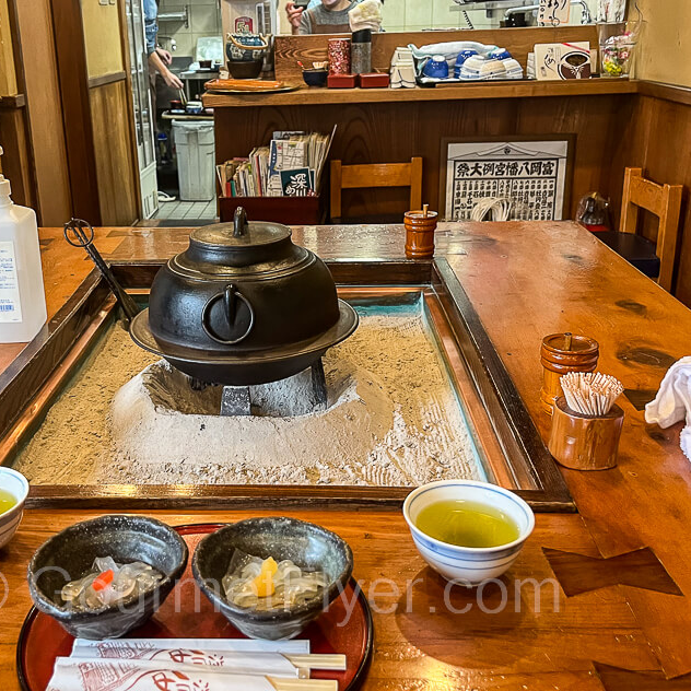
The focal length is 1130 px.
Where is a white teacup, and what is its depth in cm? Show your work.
Location: (465, 554)
Edges: (403, 514), (524, 542)
Size in pixels = √((524 - 403)² + (542 - 514)²) = 124 px
Real size ≈ 10.4 cm
Depth = focal length · real size / size in pixels = 1130 · 10.4 / 124 = 94.8 cm
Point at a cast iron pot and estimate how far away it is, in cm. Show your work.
Location: (244, 306)
Edges: (131, 321), (351, 306)
Size in pixels = √((351 - 131)² + (321 - 306)²) = 221 px
Real size ≈ 27.1 cm
Depth = focal length · real size / size in pixels = 1130 · 27.1 / 221 = 138.6 cm
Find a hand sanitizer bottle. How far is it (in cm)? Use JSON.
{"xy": [0, 258], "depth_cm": 142.0}
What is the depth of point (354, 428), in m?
1.444
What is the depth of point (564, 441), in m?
1.148
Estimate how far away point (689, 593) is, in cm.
98.9
